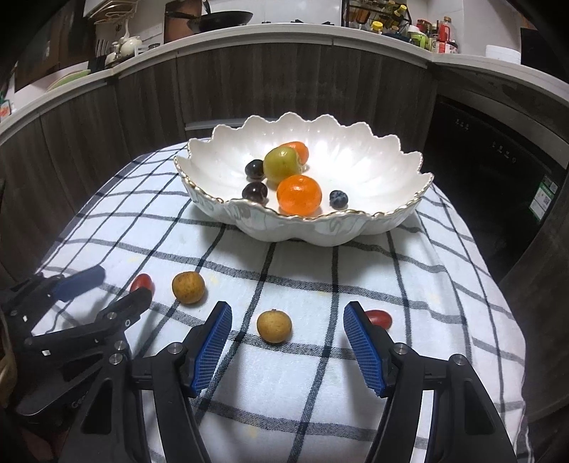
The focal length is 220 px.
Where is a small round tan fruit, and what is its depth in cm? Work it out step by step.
Location: (273, 323)
Opposite edges: (258, 331), (291, 320)
Size in the image = √((291 − 258)² + (331 − 320)²) = 35 px
True size ≈ 2.2 cm
Distance from the camera = focal length × true size / size in the image = 220 × 2.2 / 35 = 13.8 cm
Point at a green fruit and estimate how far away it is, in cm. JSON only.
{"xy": [281, 163], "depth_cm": 23.4}
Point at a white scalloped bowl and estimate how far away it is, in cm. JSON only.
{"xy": [382, 180], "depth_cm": 25.5}
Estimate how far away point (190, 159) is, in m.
0.218
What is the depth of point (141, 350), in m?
0.122
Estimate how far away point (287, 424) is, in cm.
9.7
